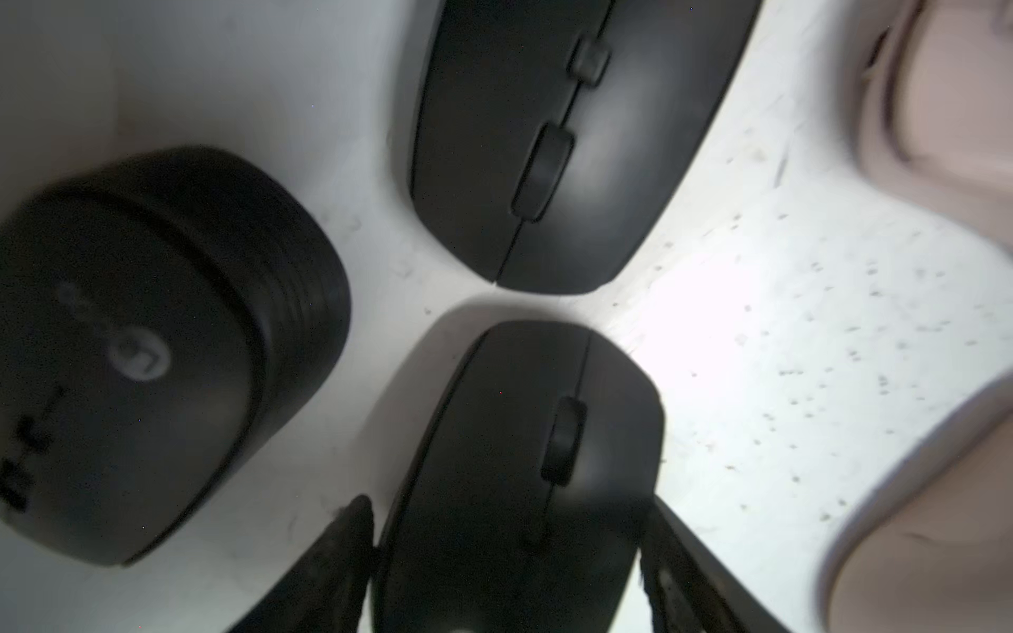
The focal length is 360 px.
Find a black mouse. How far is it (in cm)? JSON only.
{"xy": [567, 108], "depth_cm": 6.6}
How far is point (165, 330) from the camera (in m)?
0.06
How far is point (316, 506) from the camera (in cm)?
10.0
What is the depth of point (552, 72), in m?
0.06
